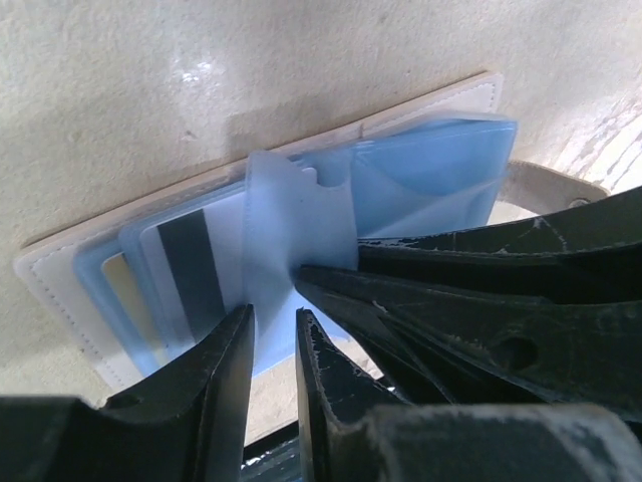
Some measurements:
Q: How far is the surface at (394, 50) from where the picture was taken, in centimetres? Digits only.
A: 13
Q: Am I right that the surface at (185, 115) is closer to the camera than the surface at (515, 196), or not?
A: Yes
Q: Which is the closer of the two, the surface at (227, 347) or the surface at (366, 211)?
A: surface at (227, 347)
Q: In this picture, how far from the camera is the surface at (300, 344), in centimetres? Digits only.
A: 11
